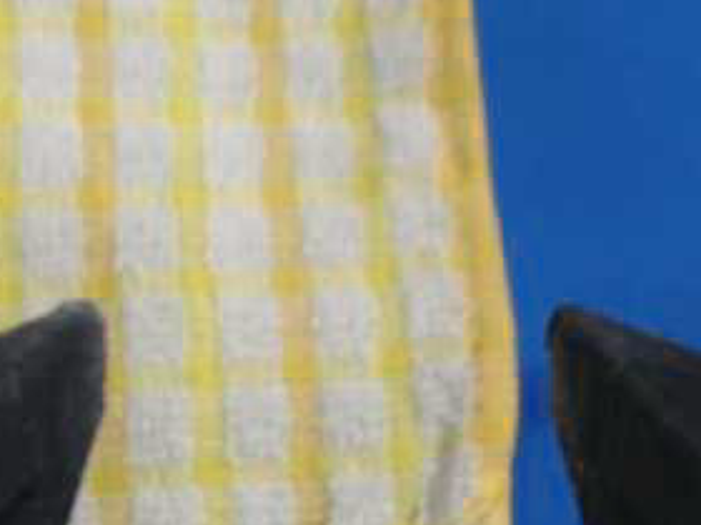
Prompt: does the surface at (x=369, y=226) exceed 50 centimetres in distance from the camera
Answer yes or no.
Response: No.

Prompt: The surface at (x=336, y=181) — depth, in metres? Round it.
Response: Approximately 0.22 metres.

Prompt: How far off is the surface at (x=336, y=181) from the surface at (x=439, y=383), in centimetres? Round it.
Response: Approximately 3 centimetres.

